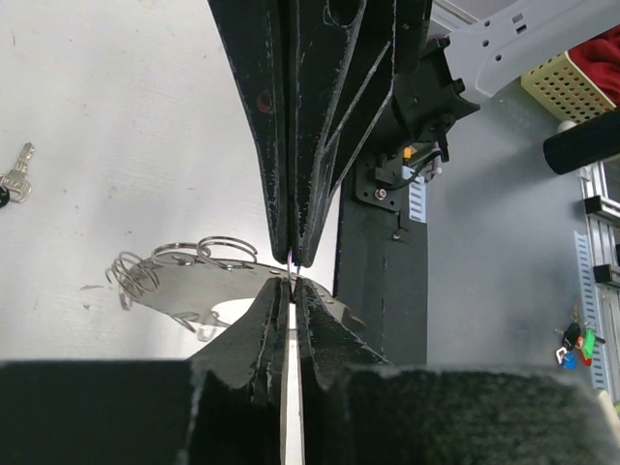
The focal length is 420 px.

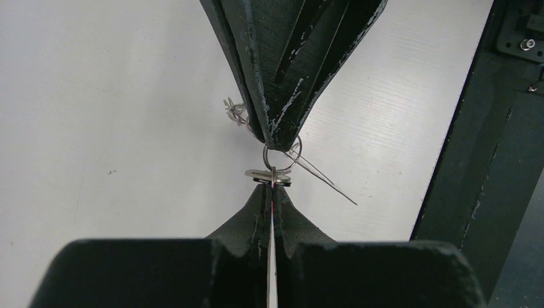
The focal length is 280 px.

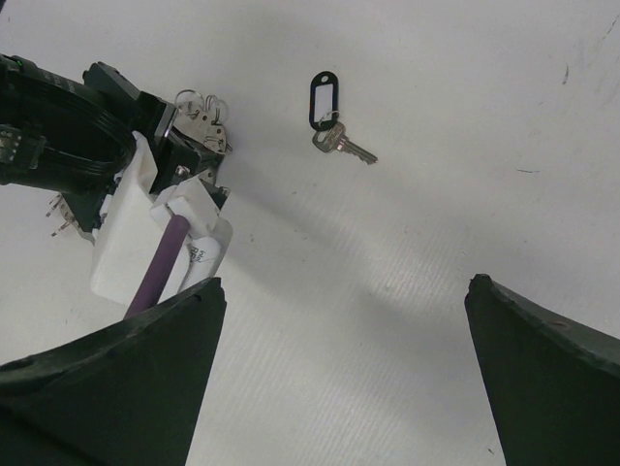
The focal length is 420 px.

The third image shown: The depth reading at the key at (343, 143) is 30.6 cm.
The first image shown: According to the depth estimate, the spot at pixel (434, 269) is 53.9 cm from the camera.
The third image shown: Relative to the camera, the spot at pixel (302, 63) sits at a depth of 32.9 cm.
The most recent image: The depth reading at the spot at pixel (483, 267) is 25.9 cm.
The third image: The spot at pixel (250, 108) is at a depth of 34.0 cm.
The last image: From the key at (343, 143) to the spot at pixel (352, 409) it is 18.5 cm.
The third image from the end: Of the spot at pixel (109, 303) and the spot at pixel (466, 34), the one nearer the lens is the spot at pixel (109, 303).
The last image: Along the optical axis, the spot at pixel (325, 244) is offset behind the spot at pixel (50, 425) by 23.3 cm.
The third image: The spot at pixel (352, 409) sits 27.5 cm from the camera.
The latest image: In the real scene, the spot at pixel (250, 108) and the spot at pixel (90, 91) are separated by 14.0 cm, point to point.
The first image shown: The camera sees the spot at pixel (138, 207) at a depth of 37.9 cm.
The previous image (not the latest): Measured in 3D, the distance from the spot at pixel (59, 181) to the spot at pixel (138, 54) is 20.5 cm.
